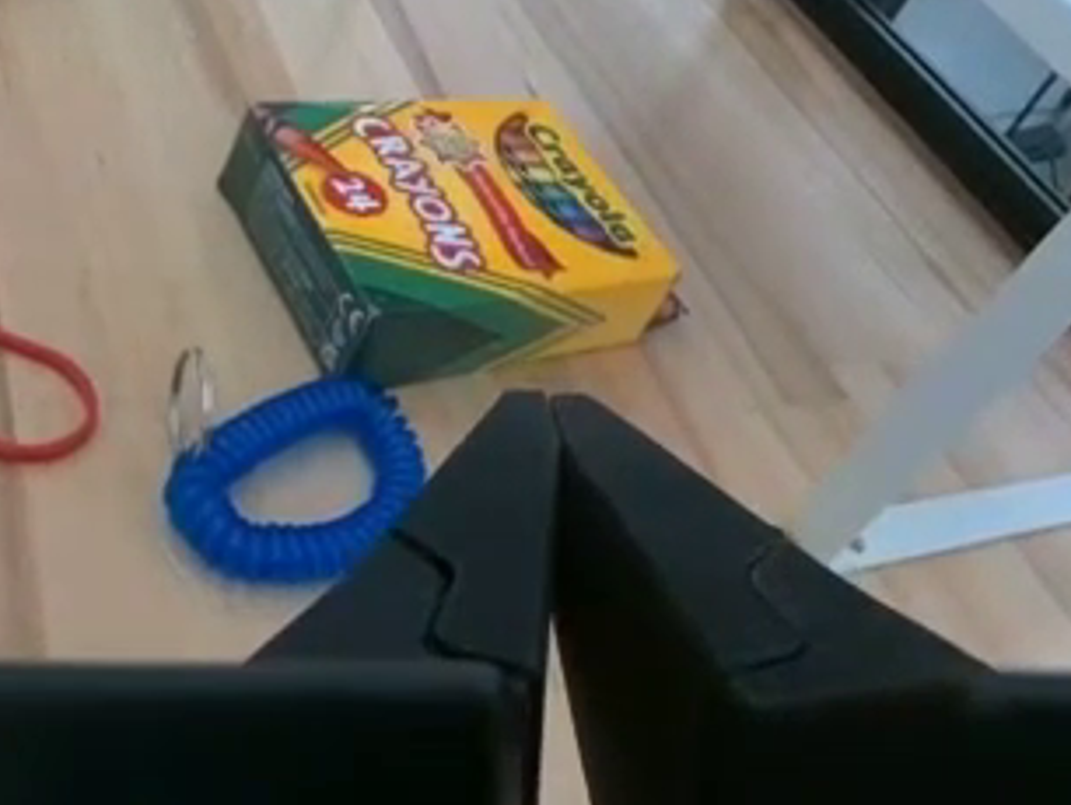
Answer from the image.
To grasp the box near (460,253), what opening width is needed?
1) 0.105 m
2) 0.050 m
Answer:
1) 0.105 m
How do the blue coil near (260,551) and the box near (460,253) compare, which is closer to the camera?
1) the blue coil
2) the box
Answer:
1) the blue coil
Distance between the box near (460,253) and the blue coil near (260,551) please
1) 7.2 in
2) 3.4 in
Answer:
2) 3.4 in
